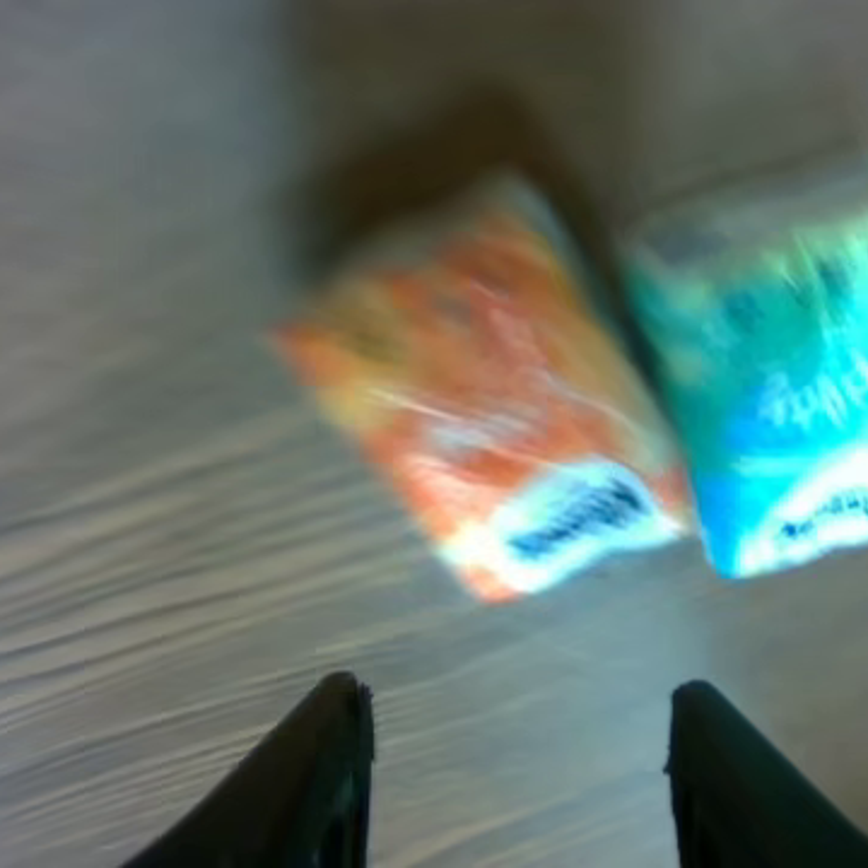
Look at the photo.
Please state the horizontal and vertical adjustment that aligns the gripper's axis with the teal packet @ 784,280. Answer in a sentence.

Move 41 mm right and 39 mm up to align with the teal packet.

How far in front of the end effector tip, along its axis, is the teal packet? Tell me briefly.

60 mm more.

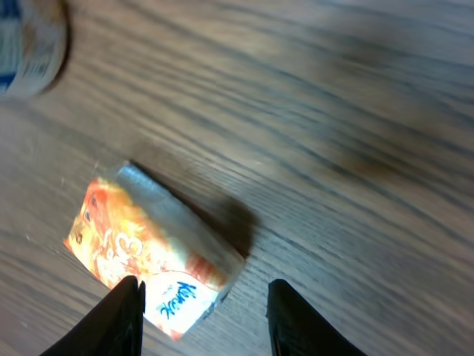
How far in front of the end effector tip, along its axis, is the packet @ 140,237? Tell me briefly.

45 mm more.

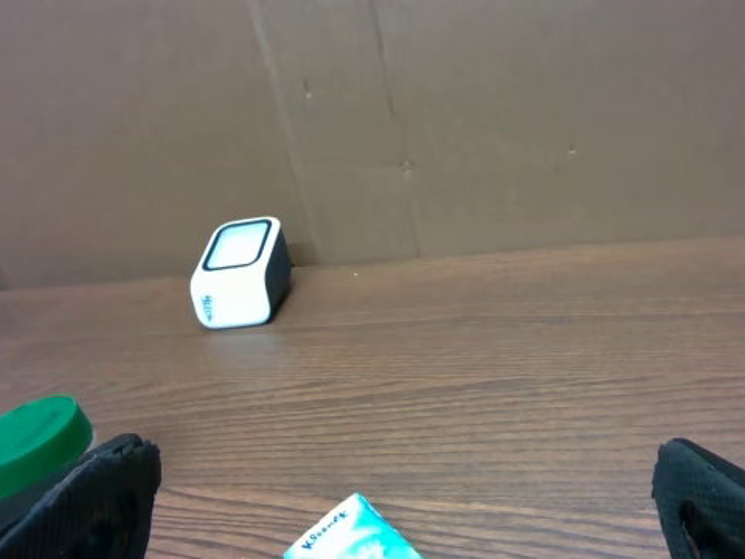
How far in front of the end effector tip, along its axis, is the green-lidded jar? Tell me briefly.

156 mm more.

